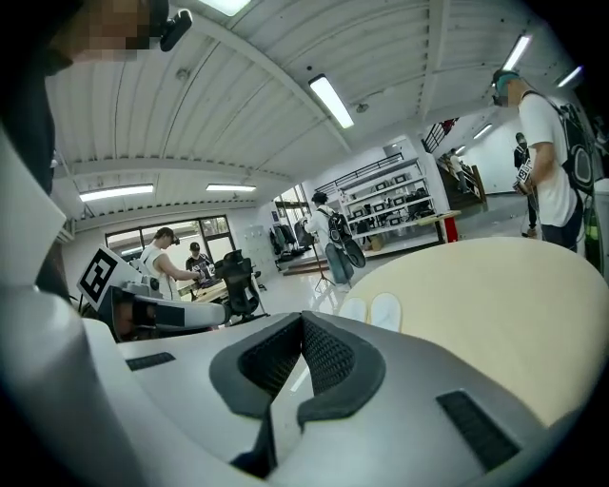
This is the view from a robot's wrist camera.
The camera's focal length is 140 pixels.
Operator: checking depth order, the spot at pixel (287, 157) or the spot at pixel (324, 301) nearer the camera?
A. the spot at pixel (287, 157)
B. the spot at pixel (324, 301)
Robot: B
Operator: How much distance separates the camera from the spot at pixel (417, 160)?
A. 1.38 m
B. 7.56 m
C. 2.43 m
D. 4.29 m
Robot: C
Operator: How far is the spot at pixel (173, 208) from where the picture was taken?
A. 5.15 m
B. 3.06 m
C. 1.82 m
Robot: B
